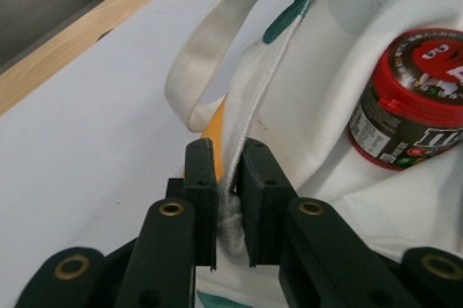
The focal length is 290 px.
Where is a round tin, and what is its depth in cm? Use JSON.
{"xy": [416, 115], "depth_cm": 16.2}
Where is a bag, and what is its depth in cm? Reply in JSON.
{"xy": [412, 208], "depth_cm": 17.8}
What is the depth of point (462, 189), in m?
0.171
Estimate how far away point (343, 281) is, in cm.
5.0
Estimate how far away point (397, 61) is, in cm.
16.9
